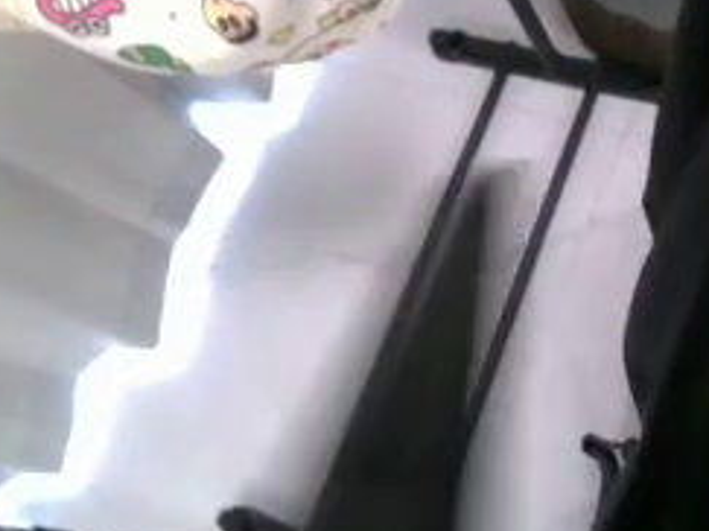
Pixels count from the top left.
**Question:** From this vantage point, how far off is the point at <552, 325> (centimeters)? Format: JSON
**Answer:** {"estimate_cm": 121.5}

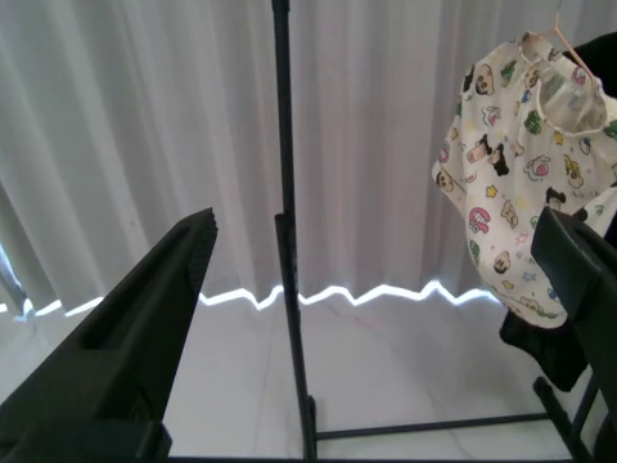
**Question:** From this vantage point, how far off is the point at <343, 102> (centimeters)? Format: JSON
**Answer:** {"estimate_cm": 114.8}

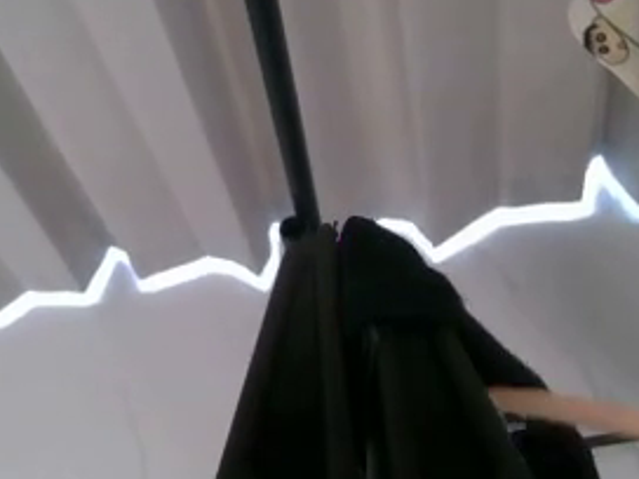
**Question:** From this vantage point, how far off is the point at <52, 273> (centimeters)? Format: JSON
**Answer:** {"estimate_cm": 152.0}

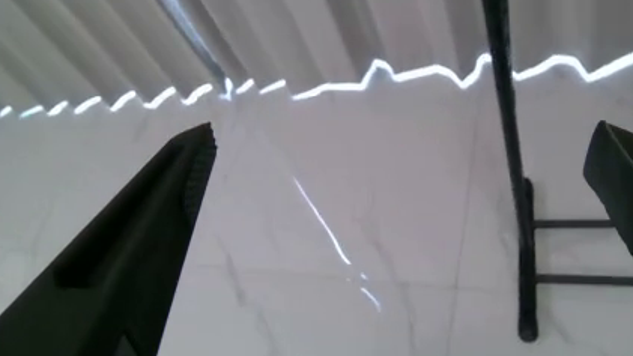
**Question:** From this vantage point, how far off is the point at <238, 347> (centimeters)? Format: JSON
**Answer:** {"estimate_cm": 130.7}

